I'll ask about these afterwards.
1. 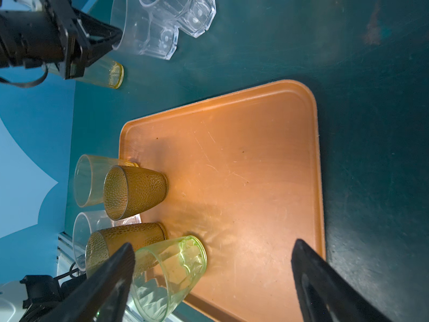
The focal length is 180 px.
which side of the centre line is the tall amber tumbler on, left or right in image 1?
left
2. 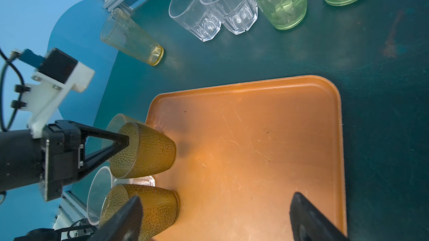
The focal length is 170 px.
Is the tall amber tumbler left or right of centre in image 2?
left
